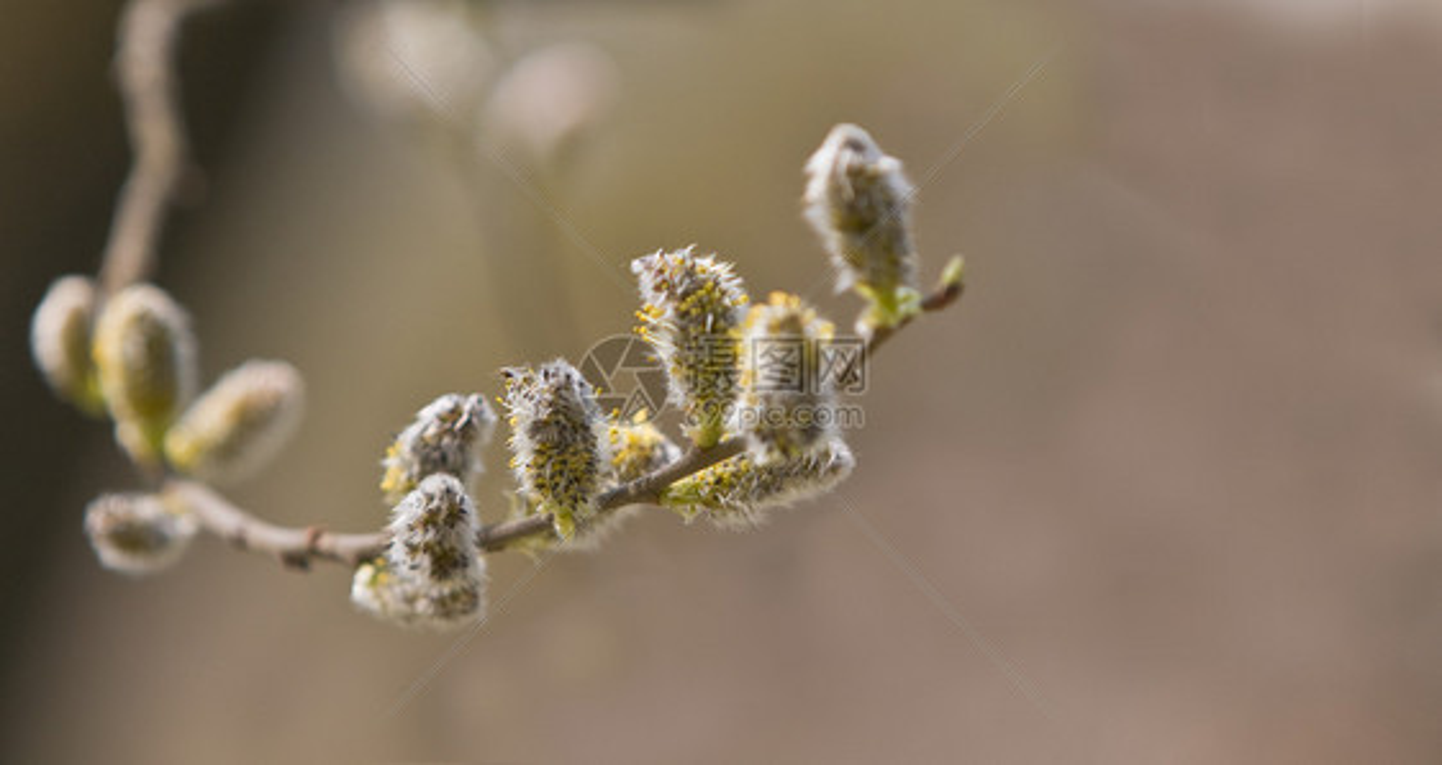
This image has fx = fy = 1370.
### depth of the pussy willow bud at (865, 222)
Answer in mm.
168 millimeters

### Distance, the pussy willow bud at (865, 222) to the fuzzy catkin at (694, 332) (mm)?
26 millimeters

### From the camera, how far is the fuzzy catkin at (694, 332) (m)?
0.173 meters

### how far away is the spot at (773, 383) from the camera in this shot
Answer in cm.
16.4 centimeters

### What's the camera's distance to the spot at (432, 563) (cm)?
18.9 centimeters

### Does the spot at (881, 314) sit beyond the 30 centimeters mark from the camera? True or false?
false

